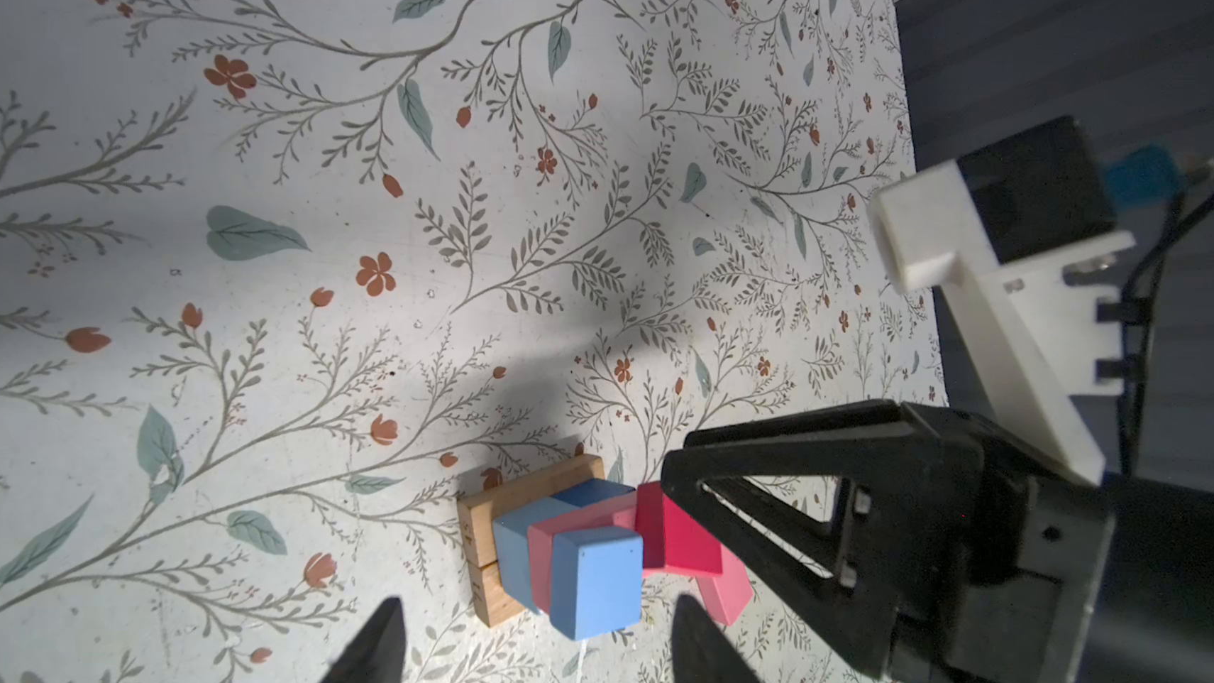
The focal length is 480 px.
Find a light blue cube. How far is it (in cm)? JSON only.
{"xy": [600, 556], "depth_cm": 16.3}
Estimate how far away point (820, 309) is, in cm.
39.9
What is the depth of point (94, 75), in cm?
15.3
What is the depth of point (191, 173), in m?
0.167
